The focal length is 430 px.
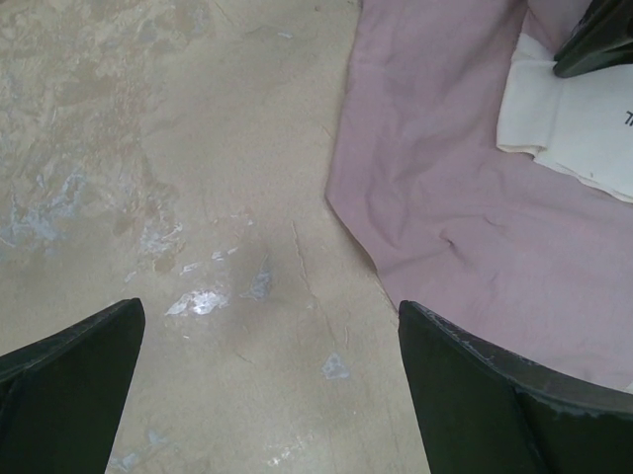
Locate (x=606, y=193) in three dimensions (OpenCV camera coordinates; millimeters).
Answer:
(184, -28, 281)

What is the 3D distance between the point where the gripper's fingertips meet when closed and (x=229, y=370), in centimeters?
14.0

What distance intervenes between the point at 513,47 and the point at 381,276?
0.556 ft

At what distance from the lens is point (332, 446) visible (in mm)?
269

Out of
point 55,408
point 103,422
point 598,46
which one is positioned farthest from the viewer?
point 598,46

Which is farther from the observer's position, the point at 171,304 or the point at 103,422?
the point at 171,304

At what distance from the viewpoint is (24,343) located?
10.28 inches

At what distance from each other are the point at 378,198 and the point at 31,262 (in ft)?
0.743

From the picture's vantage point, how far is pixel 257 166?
27.1cm

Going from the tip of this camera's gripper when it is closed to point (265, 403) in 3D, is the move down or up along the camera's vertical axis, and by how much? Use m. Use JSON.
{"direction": "down", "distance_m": 0.080}

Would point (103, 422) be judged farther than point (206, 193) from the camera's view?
No

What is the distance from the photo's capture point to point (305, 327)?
270 mm

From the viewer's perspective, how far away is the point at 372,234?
272 millimetres

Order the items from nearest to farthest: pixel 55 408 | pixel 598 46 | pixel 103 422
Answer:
pixel 55 408 < pixel 103 422 < pixel 598 46

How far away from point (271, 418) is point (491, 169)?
21.1 centimetres

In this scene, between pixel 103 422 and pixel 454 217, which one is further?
pixel 454 217

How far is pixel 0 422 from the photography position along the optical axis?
0.234 feet

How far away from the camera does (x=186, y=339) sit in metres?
0.266

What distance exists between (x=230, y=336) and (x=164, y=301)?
4.8 centimetres

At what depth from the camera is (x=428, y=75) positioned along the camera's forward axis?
0.909 feet

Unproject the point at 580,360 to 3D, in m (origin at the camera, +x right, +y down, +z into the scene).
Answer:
(0.166, 0.078, 0.278)

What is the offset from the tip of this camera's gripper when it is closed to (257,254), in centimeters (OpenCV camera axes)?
(-2.1, -1.4, 12.2)

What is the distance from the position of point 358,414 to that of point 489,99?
0.712 ft

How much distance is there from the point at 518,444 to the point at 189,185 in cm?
23.7

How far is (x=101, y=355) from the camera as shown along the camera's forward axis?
111 mm

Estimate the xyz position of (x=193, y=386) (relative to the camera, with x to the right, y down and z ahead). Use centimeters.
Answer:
(-7.9, 9.5, 26.6)

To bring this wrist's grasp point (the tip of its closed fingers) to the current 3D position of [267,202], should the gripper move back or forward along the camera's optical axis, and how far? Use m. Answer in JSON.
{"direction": "forward", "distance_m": 0.124}
